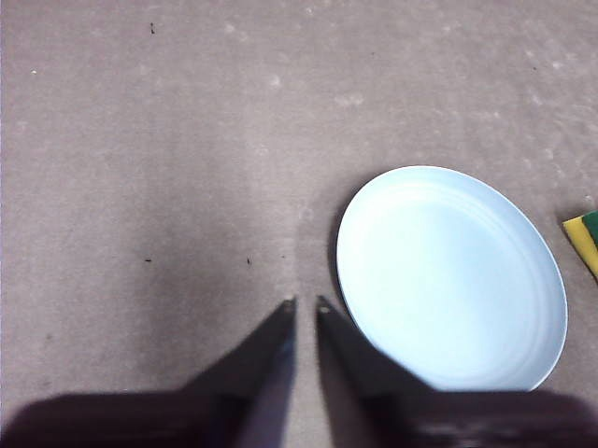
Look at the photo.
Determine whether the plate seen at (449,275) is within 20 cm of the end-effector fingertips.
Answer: nope
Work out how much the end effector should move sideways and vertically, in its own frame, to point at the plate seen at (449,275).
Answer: right by 12.3 cm, then down by 9.7 cm
